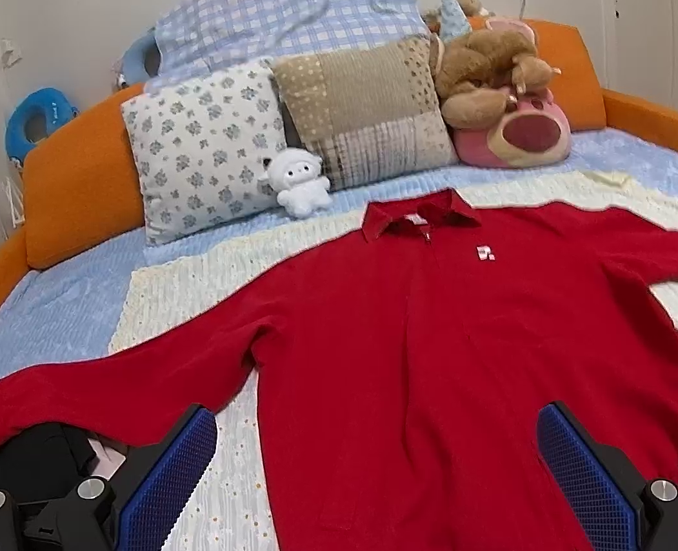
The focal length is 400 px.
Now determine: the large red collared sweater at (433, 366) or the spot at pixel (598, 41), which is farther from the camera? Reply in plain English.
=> As for the large red collared sweater at (433, 366) and the spot at pixel (598, 41), the farther away is the spot at pixel (598, 41).
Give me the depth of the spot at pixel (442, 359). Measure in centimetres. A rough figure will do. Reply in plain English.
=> The z-distance from the camera to the spot at pixel (442, 359) is 39 cm.
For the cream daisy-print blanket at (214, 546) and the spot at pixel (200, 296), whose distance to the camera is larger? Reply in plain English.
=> Between the cream daisy-print blanket at (214, 546) and the spot at pixel (200, 296), the greater distance from the camera belongs to the spot at pixel (200, 296).
